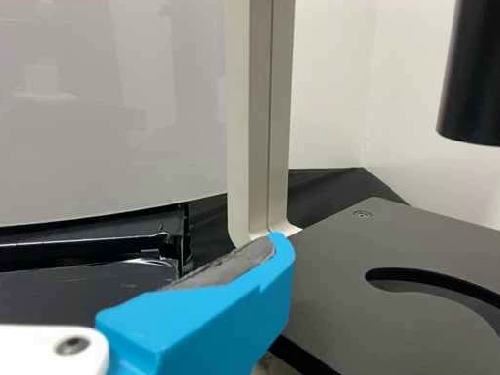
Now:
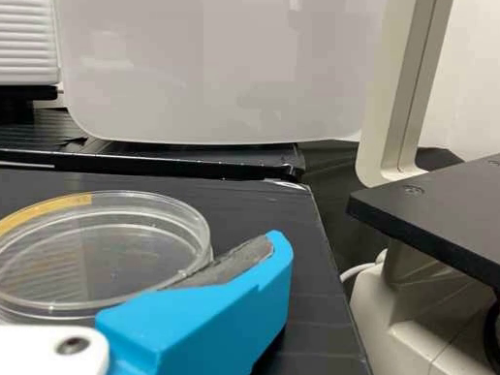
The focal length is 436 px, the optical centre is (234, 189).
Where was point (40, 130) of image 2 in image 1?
out of view
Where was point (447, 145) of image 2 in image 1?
[362, 164]
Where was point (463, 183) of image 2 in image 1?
[320, 246]
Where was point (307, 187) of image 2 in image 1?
[174, 263]
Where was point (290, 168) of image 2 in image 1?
[166, 236]
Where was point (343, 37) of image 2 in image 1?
[207, 95]
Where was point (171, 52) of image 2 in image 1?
[20, 130]
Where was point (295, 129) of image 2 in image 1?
[174, 190]
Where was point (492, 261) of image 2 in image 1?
[316, 360]
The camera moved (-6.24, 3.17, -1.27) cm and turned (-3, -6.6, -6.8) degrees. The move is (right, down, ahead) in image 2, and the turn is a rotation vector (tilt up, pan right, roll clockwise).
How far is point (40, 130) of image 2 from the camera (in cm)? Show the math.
Match in image 1: out of view, so can't triangulate
Depth ≈ 43.1 cm
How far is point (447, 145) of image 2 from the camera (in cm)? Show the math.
Match in image 1: (362, 164)
Lens distortion: small
Corrected for the turn = (362, 164) rotated by (3, 6.6, 6.8) degrees = (423, 159)
Shift in x = 423 - 447 = -24 px
Pixels from centre = 423 - 234 = 189 px
Depth = (focal length × move right - pixels from centre × move ahead) / shift = (436 × (-6.24) - 189 × (-1.27)) / (-24) = (-2720.64 - (-240.03)) / (-24) = -2480.61 / (-24) = 103.4 cm
